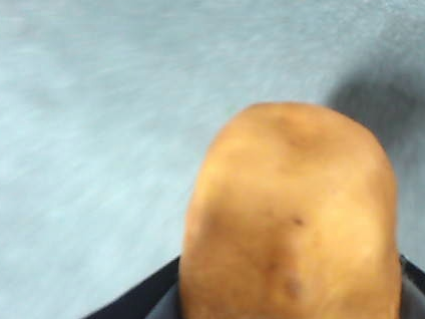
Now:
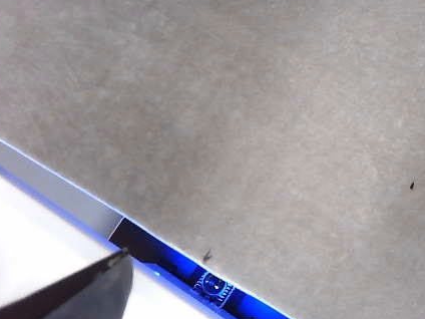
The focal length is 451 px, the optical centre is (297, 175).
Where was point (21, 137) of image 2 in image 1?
out of view
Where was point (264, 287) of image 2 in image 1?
out of view
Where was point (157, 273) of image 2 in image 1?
out of view
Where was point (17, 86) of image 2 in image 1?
out of view
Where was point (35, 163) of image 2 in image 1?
out of view
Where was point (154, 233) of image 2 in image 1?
out of view
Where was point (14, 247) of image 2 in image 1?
out of view
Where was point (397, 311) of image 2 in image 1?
out of view
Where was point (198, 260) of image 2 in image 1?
out of view
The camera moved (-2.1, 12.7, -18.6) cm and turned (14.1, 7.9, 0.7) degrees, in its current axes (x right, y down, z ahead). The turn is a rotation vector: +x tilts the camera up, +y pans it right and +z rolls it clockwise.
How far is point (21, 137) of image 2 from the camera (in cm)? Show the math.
In image 1: out of view, so can't triangulate
Estimated depth ≈ 36.5 cm
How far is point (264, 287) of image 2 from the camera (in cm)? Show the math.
In image 1: out of view, so can't triangulate
Estimated depth ≈ 33.3 cm
